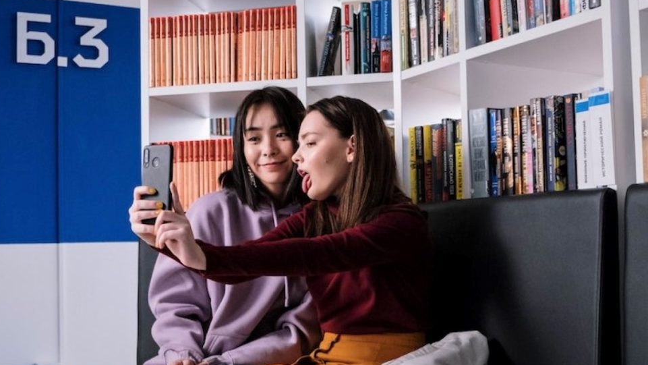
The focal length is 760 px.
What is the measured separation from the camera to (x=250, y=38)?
2383 millimetres

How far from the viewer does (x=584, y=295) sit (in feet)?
4.44

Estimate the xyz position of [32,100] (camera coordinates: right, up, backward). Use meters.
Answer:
(-1.17, 0.33, -3.04)

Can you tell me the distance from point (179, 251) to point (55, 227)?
198cm

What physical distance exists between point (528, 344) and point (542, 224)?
0.77ft

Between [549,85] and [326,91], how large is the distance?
676mm

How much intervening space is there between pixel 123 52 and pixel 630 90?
228 centimetres

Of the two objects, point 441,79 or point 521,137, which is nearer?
point 521,137

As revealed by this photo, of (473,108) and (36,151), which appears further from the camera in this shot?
(36,151)

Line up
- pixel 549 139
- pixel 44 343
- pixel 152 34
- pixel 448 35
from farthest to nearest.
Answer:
pixel 44 343, pixel 152 34, pixel 448 35, pixel 549 139

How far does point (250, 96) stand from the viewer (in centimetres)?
197

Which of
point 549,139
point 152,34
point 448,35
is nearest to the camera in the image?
point 549,139

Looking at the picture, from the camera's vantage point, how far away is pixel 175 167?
2414mm

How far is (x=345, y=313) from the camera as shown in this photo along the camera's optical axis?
158 cm

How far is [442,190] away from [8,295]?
1.89m

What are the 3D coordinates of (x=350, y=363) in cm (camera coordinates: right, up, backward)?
(5, -37, -153)

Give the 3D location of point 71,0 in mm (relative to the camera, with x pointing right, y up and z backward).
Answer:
(-1051, 757, -3145)

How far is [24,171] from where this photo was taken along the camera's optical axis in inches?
119

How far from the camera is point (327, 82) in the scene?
2260 millimetres

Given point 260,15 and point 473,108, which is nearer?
point 473,108

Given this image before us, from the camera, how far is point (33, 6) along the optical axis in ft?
10.0

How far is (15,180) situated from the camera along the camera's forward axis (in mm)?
3008

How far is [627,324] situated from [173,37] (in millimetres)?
1669
